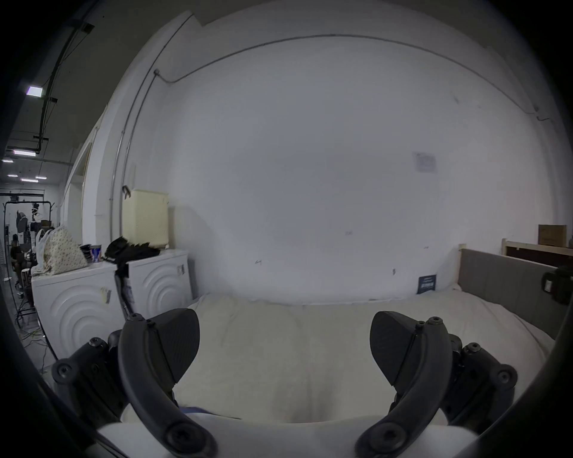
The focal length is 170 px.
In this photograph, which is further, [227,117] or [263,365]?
[227,117]

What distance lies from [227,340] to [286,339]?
264 millimetres

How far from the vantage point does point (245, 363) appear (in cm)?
49.7

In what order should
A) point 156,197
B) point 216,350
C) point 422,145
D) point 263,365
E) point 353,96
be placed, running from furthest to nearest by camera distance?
point 156,197 > point 353,96 > point 422,145 > point 216,350 > point 263,365

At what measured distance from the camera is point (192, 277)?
137.4 centimetres

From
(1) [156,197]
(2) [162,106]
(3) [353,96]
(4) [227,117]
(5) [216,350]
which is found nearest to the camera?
(5) [216,350]

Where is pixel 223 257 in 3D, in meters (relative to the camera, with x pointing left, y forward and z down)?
(0.506, 1.293, 0.218)

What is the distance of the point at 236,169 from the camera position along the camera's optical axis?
1.244 metres

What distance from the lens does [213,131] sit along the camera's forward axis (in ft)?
4.216

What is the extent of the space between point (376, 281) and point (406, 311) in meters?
0.326

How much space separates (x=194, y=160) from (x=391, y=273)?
1.881 meters

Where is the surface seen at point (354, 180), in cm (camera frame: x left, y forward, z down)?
(-46.0, 107.1, -33.8)

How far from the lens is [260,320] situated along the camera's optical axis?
2.729 feet

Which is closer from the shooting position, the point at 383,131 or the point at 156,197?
the point at 383,131

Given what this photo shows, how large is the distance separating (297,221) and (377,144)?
827 mm

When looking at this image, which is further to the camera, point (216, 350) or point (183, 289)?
point (183, 289)

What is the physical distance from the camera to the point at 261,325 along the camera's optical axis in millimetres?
788

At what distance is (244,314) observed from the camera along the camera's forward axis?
89.8 centimetres

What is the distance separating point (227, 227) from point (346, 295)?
3.370 ft

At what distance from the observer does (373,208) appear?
1051mm

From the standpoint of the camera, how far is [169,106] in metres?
1.447

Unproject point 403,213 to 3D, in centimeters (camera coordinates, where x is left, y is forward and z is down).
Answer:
(-81.3, 100.6, -11.6)

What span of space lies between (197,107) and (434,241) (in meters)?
2.501
